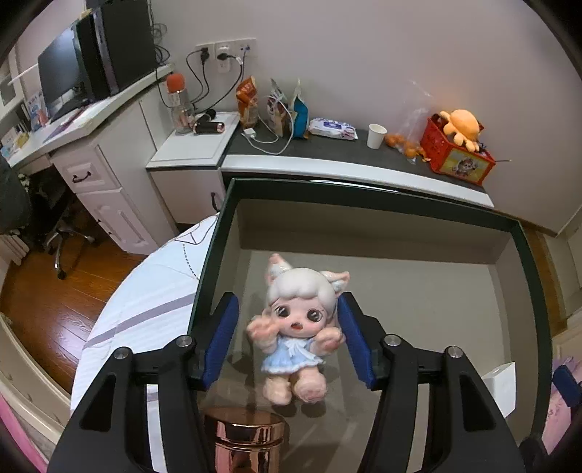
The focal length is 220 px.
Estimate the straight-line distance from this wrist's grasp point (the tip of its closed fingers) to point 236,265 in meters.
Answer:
0.049

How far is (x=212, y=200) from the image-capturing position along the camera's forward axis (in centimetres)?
82.4

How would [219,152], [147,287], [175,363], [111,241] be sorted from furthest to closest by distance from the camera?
[111,241] > [219,152] > [147,287] > [175,363]

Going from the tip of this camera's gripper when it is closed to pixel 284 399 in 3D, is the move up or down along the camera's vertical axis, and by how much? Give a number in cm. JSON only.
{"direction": "down", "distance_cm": 4.3}

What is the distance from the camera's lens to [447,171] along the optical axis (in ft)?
2.444

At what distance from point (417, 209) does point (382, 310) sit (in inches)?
3.18

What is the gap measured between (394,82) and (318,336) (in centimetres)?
98.3

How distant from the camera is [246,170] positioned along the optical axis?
704 millimetres

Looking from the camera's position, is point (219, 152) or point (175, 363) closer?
point (175, 363)

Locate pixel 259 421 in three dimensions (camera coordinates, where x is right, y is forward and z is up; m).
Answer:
(-0.013, 0.081, -0.088)

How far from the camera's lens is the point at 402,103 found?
2.359 ft

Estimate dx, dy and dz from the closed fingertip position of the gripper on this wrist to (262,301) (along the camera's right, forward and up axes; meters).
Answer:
(-0.016, 0.022, -0.009)

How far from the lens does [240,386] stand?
0.119 meters

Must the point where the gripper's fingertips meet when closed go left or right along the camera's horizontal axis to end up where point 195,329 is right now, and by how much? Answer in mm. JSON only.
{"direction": "left", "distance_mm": 37}

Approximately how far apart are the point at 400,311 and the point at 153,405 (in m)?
0.196

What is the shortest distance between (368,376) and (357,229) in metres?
0.118

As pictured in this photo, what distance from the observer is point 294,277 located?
11.5cm

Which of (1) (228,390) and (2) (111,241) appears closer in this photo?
(1) (228,390)

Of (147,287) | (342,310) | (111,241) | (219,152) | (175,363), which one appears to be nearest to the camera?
(175,363)

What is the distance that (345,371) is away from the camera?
12.7cm

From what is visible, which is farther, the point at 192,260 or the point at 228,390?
the point at 192,260

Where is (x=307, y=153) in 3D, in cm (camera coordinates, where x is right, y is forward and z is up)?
(7.9, 75.5, 30.5)

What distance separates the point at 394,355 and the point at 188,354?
7.3 cm

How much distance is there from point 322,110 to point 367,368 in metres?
0.981

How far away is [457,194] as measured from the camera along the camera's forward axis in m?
0.700

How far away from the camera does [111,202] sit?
2.016 feet

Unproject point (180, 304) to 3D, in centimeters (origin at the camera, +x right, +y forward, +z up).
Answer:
(-7.9, 15.0, -4.9)
